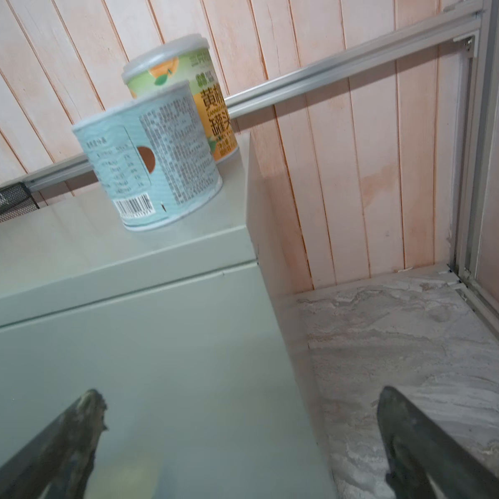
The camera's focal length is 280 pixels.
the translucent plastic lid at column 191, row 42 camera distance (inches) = 8
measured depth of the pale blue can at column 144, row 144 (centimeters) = 15
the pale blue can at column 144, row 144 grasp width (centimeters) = 7
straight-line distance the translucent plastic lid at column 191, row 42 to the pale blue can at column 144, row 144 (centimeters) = 11
